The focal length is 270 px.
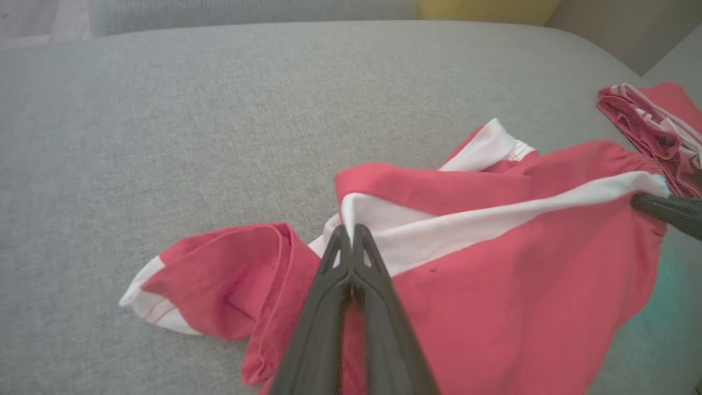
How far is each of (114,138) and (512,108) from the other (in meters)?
0.334

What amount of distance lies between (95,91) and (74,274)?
0.482 ft

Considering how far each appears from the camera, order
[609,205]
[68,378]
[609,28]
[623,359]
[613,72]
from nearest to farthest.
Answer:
[68,378], [609,205], [623,359], [613,72], [609,28]

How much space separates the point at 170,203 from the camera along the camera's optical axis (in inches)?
6.11

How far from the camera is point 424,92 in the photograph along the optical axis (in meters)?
0.249

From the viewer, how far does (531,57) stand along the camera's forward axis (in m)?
0.344

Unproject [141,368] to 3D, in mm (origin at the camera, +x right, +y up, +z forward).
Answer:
(-96, -73, 117)

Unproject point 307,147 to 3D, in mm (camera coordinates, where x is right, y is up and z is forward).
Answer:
(-31, 45, 192)

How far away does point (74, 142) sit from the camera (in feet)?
0.542

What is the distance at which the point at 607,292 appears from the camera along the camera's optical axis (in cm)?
13.5

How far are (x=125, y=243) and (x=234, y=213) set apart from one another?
5.8 centimetres

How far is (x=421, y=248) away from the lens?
10.9cm

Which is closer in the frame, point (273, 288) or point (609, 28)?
point (273, 288)

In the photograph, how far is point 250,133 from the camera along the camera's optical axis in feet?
0.625

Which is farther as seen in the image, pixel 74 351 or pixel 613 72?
pixel 613 72

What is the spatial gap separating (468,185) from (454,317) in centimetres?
5.5

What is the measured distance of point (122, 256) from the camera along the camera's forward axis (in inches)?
5.39

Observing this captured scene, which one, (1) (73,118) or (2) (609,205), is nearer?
(2) (609,205)

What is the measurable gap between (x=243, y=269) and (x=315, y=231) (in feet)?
0.170

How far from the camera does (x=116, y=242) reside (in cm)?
14.0

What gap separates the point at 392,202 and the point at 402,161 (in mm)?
99

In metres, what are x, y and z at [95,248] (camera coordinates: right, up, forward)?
(-0.135, -0.020, 0.136)

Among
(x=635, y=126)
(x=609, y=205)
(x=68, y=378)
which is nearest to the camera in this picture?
(x=68, y=378)
